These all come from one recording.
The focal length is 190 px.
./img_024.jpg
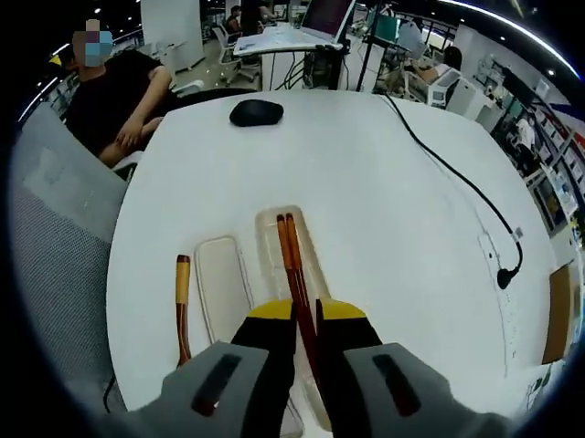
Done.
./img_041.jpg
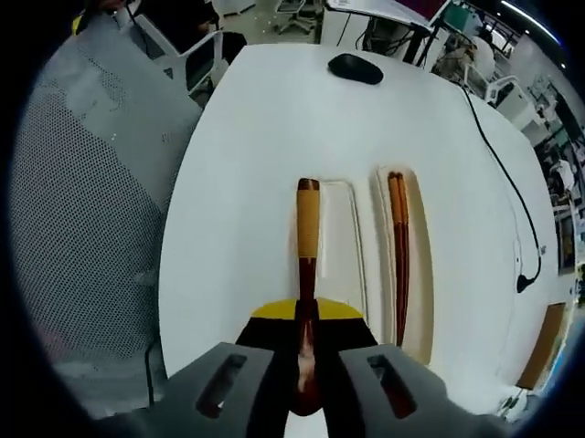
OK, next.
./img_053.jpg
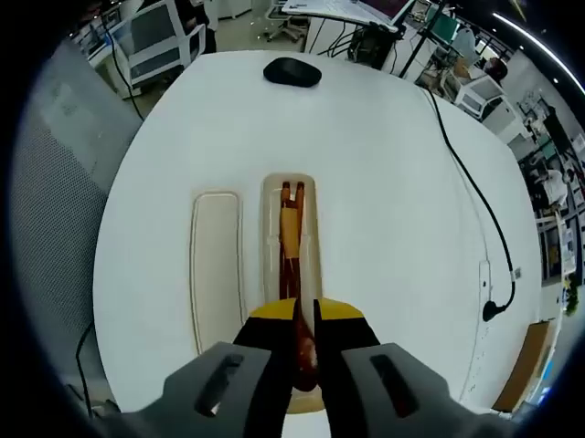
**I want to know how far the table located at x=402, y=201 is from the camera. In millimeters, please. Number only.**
219

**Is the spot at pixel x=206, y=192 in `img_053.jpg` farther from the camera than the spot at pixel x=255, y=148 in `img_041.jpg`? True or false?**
false

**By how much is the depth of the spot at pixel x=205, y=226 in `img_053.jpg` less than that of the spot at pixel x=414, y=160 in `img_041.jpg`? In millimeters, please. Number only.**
47

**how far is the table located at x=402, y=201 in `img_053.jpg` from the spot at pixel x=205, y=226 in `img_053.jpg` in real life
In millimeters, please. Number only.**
229

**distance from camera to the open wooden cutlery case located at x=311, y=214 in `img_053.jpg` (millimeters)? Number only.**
179

